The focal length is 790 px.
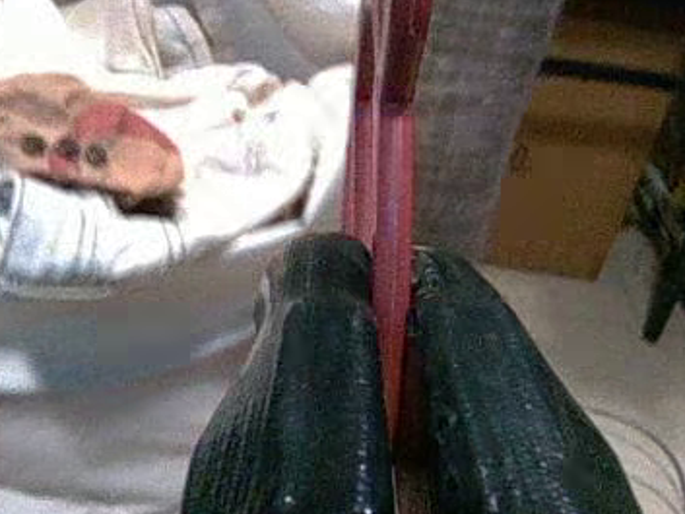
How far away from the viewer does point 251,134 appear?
40.6 cm

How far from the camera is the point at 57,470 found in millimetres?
451

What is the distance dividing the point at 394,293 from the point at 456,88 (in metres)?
0.52

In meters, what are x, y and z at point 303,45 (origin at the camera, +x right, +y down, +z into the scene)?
(-0.025, -0.131, 0.480)

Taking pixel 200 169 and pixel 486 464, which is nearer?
pixel 486 464

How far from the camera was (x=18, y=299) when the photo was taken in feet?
1.15

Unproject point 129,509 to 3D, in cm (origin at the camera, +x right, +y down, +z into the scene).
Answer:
(-12.9, 15.1, 47.9)

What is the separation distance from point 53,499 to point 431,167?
336 mm

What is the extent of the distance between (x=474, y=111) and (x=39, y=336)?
1.127 ft

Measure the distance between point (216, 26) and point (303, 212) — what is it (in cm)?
22.7

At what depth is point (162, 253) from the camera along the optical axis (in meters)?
0.32

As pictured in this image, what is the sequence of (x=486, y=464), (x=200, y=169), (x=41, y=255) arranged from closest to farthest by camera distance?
(x=486, y=464)
(x=41, y=255)
(x=200, y=169)

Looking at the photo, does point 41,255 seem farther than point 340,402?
Yes

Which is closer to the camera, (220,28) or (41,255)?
(41,255)

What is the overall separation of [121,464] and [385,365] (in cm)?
41.4

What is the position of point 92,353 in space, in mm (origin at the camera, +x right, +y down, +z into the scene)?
(-124, 47, 387)

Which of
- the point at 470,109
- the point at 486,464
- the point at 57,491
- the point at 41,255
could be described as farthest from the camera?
the point at 470,109

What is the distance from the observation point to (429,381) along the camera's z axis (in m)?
0.07

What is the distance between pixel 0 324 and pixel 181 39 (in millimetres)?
252

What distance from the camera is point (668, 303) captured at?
1.26 metres

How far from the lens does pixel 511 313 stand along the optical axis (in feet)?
0.26

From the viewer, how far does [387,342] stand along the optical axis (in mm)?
79

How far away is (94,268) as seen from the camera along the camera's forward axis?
302mm
